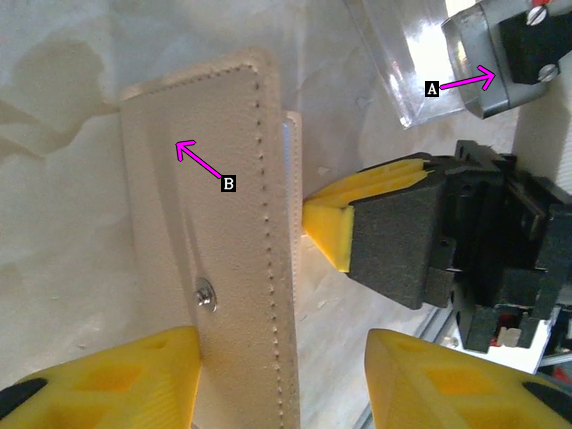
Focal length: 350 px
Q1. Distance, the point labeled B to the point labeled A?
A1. Around 4.6 inches.

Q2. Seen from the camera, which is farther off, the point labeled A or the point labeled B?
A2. My answer is the point labeled A.

